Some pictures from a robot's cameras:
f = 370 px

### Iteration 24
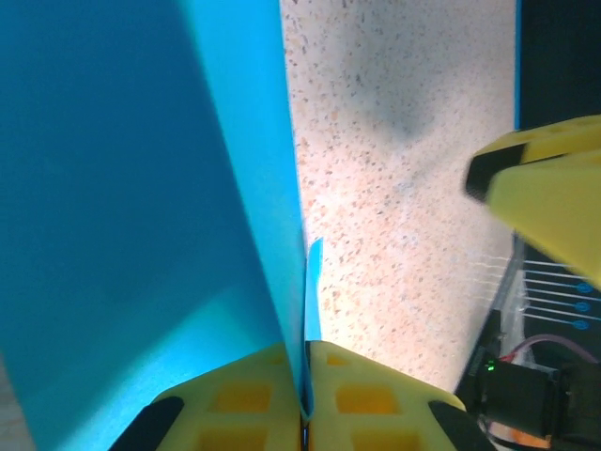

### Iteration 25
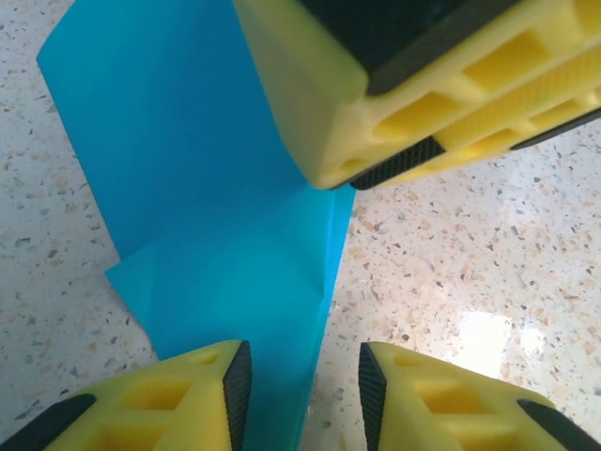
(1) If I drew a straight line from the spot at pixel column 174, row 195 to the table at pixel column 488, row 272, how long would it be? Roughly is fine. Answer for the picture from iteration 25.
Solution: Roughly 11cm
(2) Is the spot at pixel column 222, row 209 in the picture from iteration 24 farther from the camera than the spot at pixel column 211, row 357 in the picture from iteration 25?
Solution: Yes
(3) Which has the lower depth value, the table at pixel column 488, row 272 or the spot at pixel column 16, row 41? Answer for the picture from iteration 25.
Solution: The table at pixel column 488, row 272
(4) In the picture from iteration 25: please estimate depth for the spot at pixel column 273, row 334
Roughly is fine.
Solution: Roughly 11cm
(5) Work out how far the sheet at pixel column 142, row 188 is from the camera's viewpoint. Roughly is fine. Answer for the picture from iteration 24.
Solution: Roughly 9cm
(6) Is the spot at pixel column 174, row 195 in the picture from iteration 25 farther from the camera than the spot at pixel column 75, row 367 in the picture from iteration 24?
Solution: Yes
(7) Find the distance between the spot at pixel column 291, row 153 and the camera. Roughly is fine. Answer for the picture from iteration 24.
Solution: Roughly 14cm
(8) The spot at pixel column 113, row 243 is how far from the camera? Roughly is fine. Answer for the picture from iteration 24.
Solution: Roughly 9cm
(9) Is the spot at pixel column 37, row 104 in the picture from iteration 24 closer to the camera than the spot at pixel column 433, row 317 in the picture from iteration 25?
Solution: Yes
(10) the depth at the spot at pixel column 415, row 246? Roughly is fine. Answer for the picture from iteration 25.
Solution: Roughly 13cm
